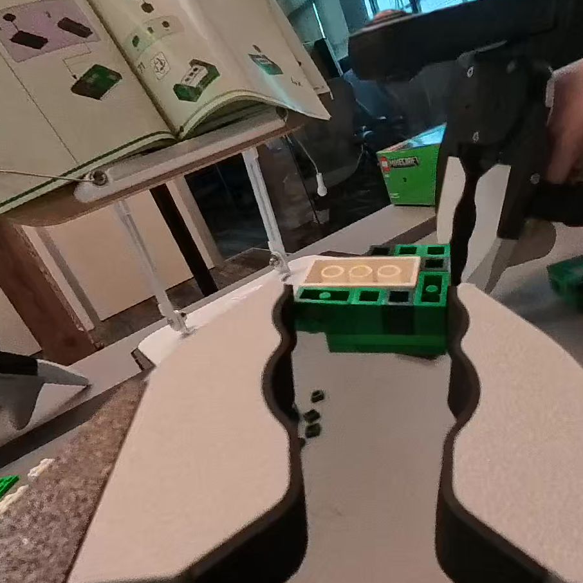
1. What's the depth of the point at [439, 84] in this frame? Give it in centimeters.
358.8 centimeters
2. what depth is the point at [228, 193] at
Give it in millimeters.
4200 millimeters
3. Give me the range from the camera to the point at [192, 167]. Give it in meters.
0.490 meters
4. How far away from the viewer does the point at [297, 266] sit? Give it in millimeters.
619 millimeters
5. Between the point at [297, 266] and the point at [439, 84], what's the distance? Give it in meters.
3.446 meters
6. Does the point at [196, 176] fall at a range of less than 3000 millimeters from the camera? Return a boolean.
False
